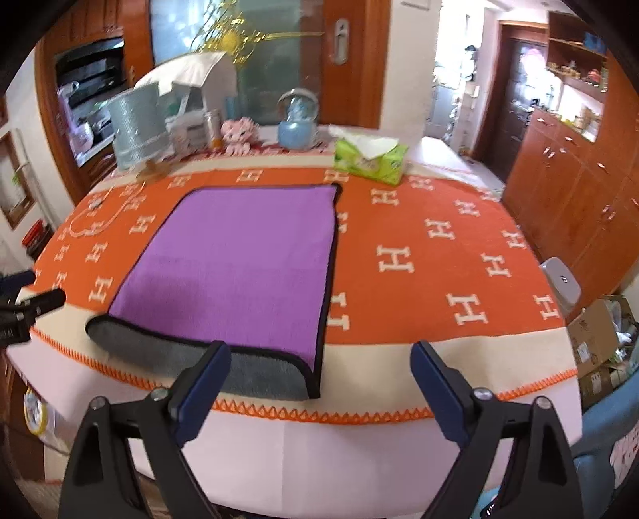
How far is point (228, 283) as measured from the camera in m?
0.276

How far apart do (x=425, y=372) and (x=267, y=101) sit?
89.1cm

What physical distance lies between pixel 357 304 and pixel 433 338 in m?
0.094

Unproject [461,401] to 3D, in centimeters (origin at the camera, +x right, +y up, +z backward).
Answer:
(4.8, -4.3, -6.5)

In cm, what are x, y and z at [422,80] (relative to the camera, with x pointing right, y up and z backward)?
(32.0, 60.8, -53.1)

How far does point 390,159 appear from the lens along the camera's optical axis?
0.389 meters

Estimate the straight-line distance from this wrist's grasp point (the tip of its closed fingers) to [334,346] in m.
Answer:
0.112

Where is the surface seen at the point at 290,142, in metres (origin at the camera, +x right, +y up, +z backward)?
(-0.069, 0.312, -0.516)

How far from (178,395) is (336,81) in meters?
0.833

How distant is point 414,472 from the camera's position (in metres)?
0.152

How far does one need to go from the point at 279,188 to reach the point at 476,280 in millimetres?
348

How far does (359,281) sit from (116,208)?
0.554 meters

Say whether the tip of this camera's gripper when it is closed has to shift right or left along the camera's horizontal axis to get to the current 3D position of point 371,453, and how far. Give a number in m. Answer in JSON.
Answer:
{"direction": "right", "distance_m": 0.044}

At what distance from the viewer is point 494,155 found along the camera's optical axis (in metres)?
2.254

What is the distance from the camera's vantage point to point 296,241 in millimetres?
321

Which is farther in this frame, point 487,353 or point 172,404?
point 487,353

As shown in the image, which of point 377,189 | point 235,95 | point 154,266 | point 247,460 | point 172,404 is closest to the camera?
point 172,404

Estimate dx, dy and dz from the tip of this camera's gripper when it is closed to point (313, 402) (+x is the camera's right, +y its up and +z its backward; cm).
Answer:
(-0.7, -7.8, -7.0)

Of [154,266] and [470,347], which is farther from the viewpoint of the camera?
[154,266]

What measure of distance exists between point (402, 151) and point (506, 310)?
328mm

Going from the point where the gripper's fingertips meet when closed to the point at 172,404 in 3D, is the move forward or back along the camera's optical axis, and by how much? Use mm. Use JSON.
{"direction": "back", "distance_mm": 67}

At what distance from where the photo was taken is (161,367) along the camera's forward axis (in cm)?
19.4

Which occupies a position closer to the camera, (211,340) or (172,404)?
(172,404)

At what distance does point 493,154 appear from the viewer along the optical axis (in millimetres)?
2275

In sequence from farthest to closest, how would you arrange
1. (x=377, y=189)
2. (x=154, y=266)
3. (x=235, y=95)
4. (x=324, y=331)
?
(x=235, y=95), (x=377, y=189), (x=154, y=266), (x=324, y=331)

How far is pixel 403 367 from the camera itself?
22.0cm

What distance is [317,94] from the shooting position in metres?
0.638
